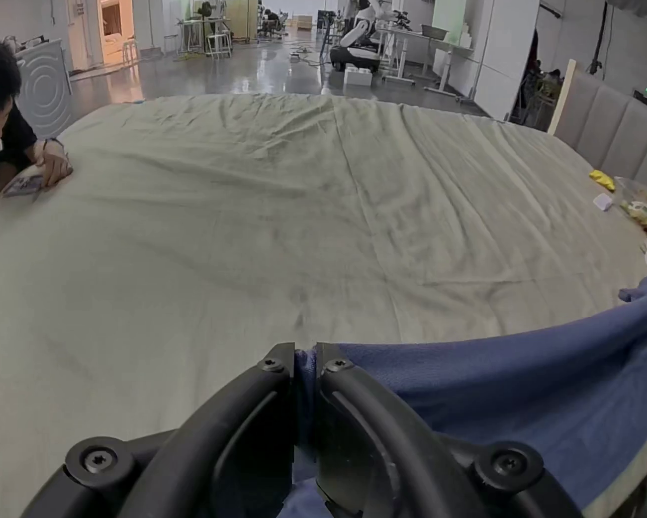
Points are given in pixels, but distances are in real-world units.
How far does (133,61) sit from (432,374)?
704.2cm

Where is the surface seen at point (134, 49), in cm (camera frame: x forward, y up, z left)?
(412.3, 456.9, 422.1)

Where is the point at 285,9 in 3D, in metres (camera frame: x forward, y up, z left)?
(4.702, 5.659, 0.795)

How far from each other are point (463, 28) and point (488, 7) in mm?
473

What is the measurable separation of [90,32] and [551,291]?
26.989 ft

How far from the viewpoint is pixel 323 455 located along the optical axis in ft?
0.289

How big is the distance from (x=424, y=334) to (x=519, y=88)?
2.948 metres

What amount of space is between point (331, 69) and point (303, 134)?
3.790m

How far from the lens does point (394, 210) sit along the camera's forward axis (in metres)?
0.423

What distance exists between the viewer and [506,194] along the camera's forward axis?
511 millimetres

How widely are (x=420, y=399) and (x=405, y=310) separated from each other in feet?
0.584

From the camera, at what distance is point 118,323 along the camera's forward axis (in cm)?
24.3

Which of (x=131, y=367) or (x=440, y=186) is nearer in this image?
(x=131, y=367)

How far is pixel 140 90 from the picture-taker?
2.746 meters

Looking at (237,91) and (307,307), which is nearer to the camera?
(307,307)

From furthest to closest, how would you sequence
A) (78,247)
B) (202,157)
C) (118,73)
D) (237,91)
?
(118,73) → (237,91) → (202,157) → (78,247)

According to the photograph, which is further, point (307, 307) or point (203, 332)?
point (307, 307)

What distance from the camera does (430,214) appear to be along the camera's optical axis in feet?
1.403

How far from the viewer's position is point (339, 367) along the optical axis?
3.54 inches

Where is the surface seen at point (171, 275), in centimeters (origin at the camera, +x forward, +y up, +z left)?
(29.6, -2.3, 17.4)

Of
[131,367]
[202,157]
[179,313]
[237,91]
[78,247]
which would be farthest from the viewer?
[237,91]

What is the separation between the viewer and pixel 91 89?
2.951 m

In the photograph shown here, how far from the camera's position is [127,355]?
0.736ft
